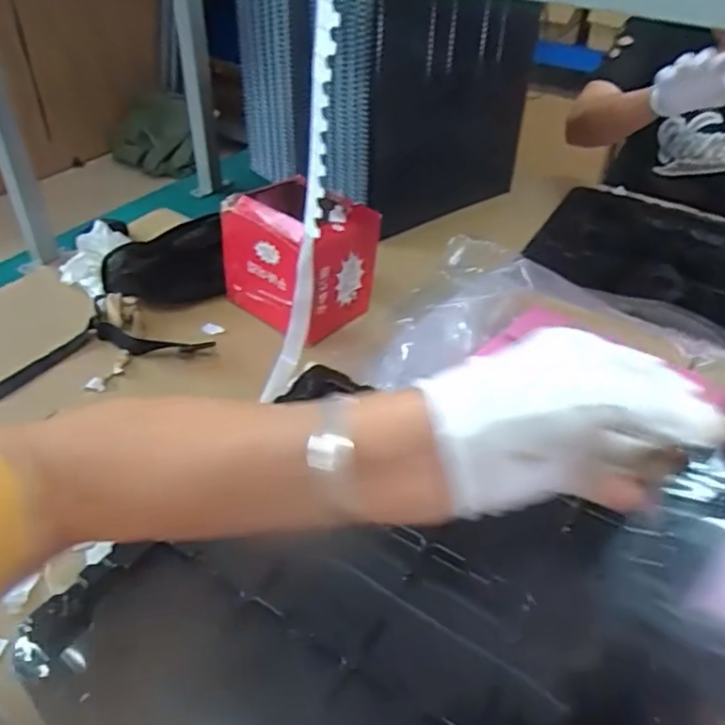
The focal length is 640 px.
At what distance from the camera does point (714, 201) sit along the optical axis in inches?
43.73

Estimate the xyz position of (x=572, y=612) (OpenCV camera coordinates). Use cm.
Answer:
(13.4, 15.9, 41.1)

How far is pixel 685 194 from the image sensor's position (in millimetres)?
1128

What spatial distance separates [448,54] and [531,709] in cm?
84.9

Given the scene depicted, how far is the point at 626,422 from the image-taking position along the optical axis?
10.23 inches

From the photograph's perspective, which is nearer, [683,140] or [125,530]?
[125,530]

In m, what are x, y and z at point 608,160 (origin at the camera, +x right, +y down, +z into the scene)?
(0.459, -0.376, 1.201)

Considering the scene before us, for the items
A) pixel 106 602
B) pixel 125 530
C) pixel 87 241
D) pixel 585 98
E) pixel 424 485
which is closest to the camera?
pixel 424 485

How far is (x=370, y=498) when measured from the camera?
0.278 metres

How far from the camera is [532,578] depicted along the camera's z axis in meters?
0.434

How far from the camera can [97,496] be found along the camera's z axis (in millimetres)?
291

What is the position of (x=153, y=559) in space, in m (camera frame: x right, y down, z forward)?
(-0.140, 0.132, 0.432)

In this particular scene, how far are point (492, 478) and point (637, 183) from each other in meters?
1.100

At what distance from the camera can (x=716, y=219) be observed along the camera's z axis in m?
1.060

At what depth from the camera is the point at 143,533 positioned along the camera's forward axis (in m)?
0.307

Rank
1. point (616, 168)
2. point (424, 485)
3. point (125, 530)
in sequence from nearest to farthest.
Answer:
point (424, 485), point (125, 530), point (616, 168)

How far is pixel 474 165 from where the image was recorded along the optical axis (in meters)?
1.090

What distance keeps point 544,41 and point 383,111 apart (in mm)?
1069

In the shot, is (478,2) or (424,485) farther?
(478,2)

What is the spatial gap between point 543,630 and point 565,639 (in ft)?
0.047

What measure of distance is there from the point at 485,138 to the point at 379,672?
895mm

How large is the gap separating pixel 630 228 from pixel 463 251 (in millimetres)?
443

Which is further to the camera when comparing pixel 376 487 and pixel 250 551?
pixel 250 551
